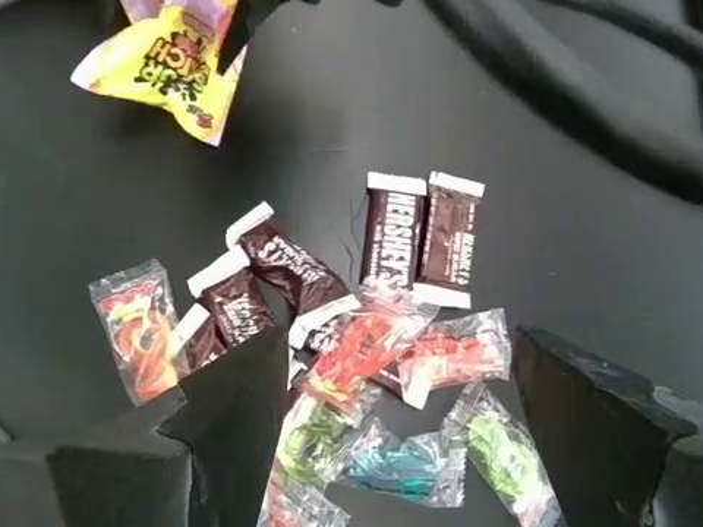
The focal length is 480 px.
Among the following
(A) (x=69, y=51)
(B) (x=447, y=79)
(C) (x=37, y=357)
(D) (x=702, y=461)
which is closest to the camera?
(D) (x=702, y=461)

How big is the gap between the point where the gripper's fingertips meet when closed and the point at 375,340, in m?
0.116

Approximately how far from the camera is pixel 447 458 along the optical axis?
9.30 inches

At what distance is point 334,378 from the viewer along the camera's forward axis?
21.8 cm

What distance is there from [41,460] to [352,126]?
0.254 meters

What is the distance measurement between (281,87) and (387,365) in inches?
6.42

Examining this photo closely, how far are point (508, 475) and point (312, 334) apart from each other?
0.122 meters

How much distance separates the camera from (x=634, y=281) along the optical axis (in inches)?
11.20

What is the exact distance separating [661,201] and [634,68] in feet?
0.320

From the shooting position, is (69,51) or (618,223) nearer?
(69,51)

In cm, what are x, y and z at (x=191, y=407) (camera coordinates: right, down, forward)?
(-2.3, 2.0, 6.7)

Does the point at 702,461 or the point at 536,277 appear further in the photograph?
the point at 536,277

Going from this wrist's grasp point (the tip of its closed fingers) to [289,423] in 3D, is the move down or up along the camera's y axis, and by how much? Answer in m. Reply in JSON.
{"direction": "down", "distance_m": 0.055}

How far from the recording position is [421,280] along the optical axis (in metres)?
0.250

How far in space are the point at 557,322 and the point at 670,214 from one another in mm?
115

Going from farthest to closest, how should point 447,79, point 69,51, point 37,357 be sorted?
point 447,79 > point 69,51 > point 37,357

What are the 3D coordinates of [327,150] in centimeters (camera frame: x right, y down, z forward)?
(-1.3, -6.3, 26.5)

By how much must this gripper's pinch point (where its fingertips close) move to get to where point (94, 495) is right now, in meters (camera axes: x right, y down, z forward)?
(-0.034, 0.001, -0.068)

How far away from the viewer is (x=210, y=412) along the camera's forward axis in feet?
0.216

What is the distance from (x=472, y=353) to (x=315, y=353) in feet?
0.268

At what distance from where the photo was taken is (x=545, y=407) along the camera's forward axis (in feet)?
0.295

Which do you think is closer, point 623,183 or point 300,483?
point 300,483

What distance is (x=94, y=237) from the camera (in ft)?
0.759

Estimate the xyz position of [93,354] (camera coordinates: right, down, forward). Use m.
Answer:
(-0.119, 0.042, 0.220)

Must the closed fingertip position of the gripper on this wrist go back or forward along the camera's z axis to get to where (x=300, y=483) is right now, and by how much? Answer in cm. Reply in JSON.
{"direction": "forward", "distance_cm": 10.8}

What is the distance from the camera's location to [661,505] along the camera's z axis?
61mm

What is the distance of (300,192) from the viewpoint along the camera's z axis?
25.7 centimetres
